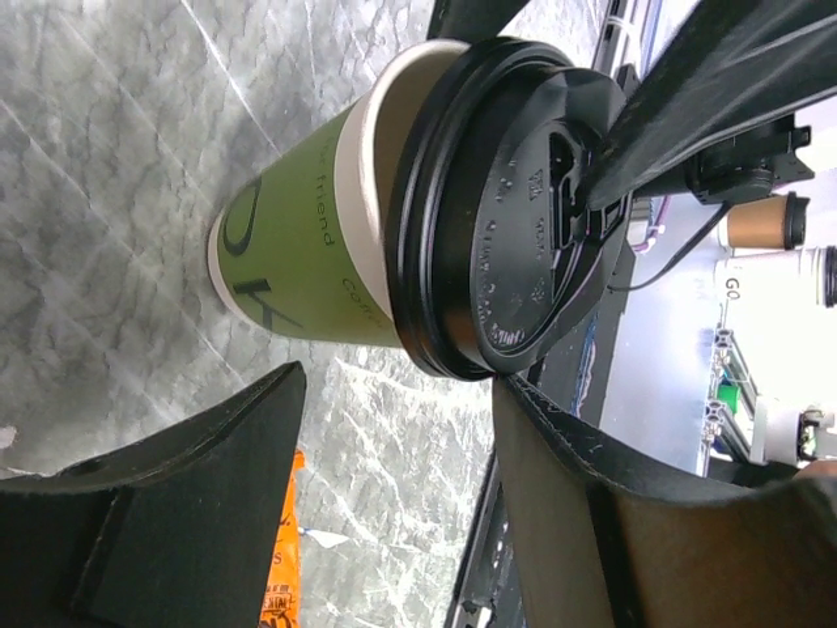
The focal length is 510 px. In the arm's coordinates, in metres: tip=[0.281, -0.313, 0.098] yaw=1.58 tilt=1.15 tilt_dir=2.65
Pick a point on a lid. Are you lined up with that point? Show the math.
Lid: at (495, 268)
Where the gripper would land if lowered straight down: (396, 378)
Gap right in the picture: about -0.008 m, ignoring height (the point only appears right of the landing spot because of the viewpoint)
Gap up in the picture: about 0.027 m
Picture right, in the arm's axes = (cos(yaw), sin(yaw)) = (cos(1.58), sin(1.58)) = (-0.009, 1.000)
Picture up, in the arm's axes = (-sin(yaw), cos(yaw)) = (-1.000, -0.009)
Move = gap right * picture right + gap up * picture up = -0.008 * (-0.009, 1.000) + 0.027 * (-1.000, -0.009) = (-0.027, -0.008) m
Goal = tip + move = (0.281, -0.313) + (-0.027, -0.008) = (0.254, -0.321) m
Distance to move = sqrt((-0.027)^2 + (-0.008)^2) = 0.028 m
Lined up (within 0.02 m)? 0.028 >= 0.02, so no
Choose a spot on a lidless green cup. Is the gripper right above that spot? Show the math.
Lidless green cup: at (297, 267)
Where the gripper would land if lowered straight down: (396, 378)
Gap right in the picture: about -0.024 m
Gap up in the picture: about 0.030 m
Picture right, in the arm's axes = (cos(yaw), sin(yaw)) = (cos(1.58), sin(1.58)) = (-0.009, 1.000)
Picture up, in the arm's axes = (-sin(yaw), cos(yaw)) = (-1.000, -0.009)
Move = gap right * picture right + gap up * picture up = -0.024 * (-0.009, 1.000) + 0.030 * (-1.000, -0.009) = (-0.030, -0.024) m
Goal = tip + move = (0.281, -0.313) + (-0.030, -0.024) = (0.251, -0.337) m
Distance to move = sqrt((-0.030)^2 + (-0.024)^2) = 0.038 m
Lined up (within 0.02 m)? 0.038 >= 0.02, so no
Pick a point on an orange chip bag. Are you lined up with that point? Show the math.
Orange chip bag: at (280, 609)
Where the gripper would land if lowered straight down: (396, 378)
Gap right in the picture: about 0.013 m, ignoring height (the point only appears left of the landing spot because of the viewpoint)
Gap up in the picture: about -0.101 m
Picture right, in the arm's axes = (cos(yaw), sin(yaw)) = (cos(1.58), sin(1.58)) = (-0.009, 1.000)
Picture up, in the arm's axes = (-sin(yaw), cos(yaw)) = (-1.000, -0.009)
Move = gap right * picture right + gap up * picture up = 0.013 * (-0.009, 1.000) + (-0.101) * (-1.000, -0.009) = (0.101, 0.014) m
Goal = tip + move = (0.281, -0.313) + (0.101, 0.014) = (0.382, -0.299) m
Distance to move = sqrt(0.101^2 + 0.014^2) = 0.102 m
Lined up (within 0.02 m)? 0.102 >= 0.02, so no
